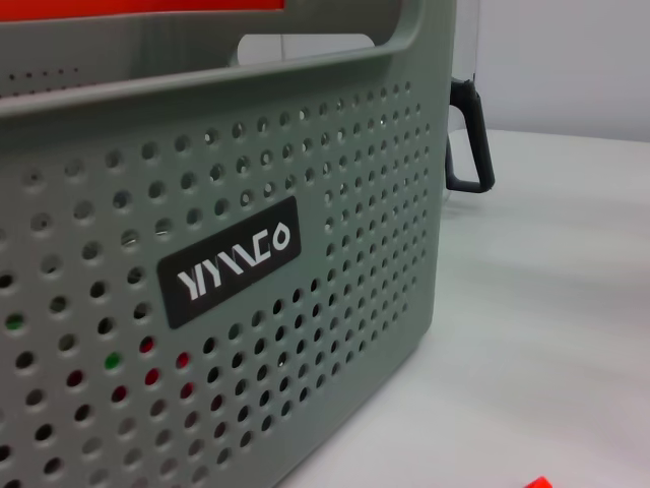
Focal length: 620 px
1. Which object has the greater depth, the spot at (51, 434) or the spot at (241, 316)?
spot at (241, 316)
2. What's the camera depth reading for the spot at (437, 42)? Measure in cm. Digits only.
26.7
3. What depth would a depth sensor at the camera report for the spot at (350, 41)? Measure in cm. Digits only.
64.8
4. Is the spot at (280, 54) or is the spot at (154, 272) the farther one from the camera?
spot at (280, 54)
